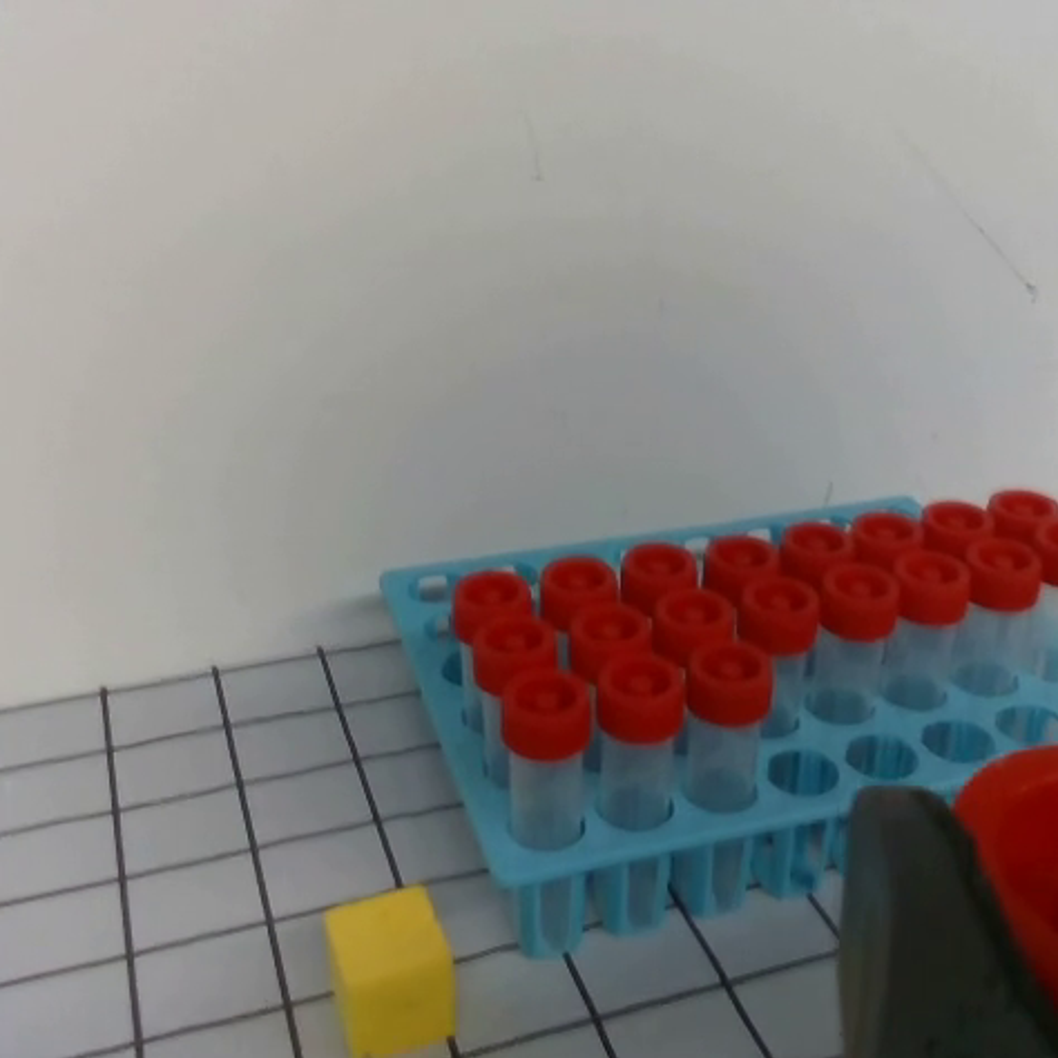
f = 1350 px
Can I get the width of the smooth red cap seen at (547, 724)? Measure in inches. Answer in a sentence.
That'd be about 1.1 inches.
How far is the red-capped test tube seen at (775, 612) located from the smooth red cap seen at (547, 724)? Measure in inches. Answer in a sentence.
My estimate is 4.0 inches.
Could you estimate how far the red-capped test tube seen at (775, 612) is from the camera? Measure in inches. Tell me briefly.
18.7 inches or so.
